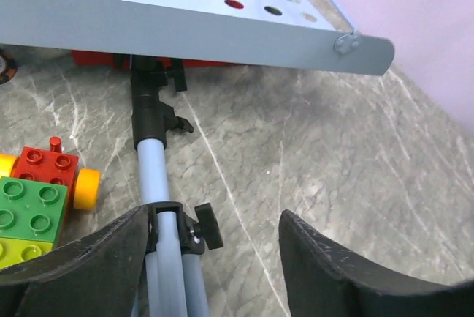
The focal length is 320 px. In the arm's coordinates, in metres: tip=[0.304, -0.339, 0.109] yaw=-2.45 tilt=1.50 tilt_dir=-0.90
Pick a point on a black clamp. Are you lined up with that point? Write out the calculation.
Black clamp: pixel (198, 232)
Going straight down, the gripper lands at: (185, 249)
Offset right in the image ≈ 0.009 m
Offset up in the image ≈ 0.015 m
Image right, in the arm's axes = (cos(yaw), sin(yaw)) = (cos(-2.45), sin(-2.45)) = (-0.770, -0.638)
Image up, in the arm's axes = (-sin(yaw), cos(yaw)) = (0.638, -0.770)
Move = offset right × image right + offset up × image up = 0.009 × (-0.770, -0.638) + 0.015 × (0.638, -0.770) = (0.003, -0.017) m
Goal = tip + move = (0.304, -0.339) + (0.003, -0.017) = (0.307, -0.356) m
Distance to move = √(0.003² + (-0.017)²) = 0.017 m
Lined up (within 0.02 m)? 0.017 < 0.02, so yes
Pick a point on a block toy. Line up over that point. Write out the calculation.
Block toy: pixel (36, 186)
Going straight down, the gripper lands at: (185, 249)
Offset right in the image ≈ -0.086 m
Offset up in the image ≈ 0.019 m
Image right, in the arm's axes = (cos(yaw), sin(yaw)) = (cos(-2.45), sin(-2.45)) = (-0.770, -0.638)
Image up, in the arm's axes = (-sin(yaw), cos(yaw)) = (0.638, -0.770)
Move = offset right × image right + offset up × image up = -0.086 × (-0.770, -0.638) + 0.019 × (0.638, -0.770) = (0.078, 0.040) m
Goal = tip + move = (0.304, -0.339) + (0.078, 0.040) = (0.382, -0.299) m
Distance to move = √(0.078² + 0.040²) = 0.088 m
Lined up already (within 0.02 m)? 0.088 ≥ 0.02, so no
